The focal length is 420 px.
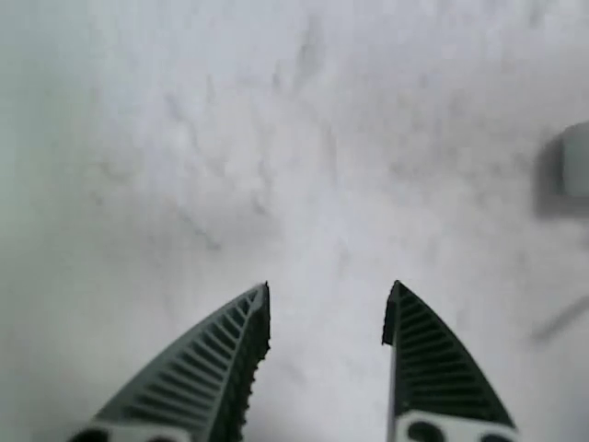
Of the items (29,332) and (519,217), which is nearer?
(519,217)

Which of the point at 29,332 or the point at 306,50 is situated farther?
the point at 29,332

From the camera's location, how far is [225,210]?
0.181m

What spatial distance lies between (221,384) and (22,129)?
6.29 inches

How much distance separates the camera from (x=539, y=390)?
7.06 inches

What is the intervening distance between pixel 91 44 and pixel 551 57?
18.7 centimetres

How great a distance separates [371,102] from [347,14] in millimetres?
36

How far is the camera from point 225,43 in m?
0.174

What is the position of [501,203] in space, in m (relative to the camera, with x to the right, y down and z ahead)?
(0.087, -0.005, 0.170)

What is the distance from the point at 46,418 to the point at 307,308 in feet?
0.448

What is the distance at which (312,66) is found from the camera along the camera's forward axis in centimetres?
17.1

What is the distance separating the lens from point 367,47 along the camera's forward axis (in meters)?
0.168

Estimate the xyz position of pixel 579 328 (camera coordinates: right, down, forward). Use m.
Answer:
(0.123, 0.047, 0.175)

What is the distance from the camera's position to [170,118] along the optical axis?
17.9 cm

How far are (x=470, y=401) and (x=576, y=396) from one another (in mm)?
137

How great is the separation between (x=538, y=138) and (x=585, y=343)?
0.292 feet

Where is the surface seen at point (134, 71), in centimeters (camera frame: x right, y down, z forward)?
(-6.4, -6.1, 17.8)

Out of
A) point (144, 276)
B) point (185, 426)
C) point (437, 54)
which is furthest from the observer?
point (144, 276)

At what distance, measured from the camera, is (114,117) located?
181 mm

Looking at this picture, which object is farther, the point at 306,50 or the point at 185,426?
the point at 306,50

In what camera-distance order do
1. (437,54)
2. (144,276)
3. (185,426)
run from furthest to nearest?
(144,276) > (437,54) > (185,426)

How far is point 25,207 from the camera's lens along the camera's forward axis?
189 millimetres

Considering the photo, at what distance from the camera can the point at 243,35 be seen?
0.172 meters
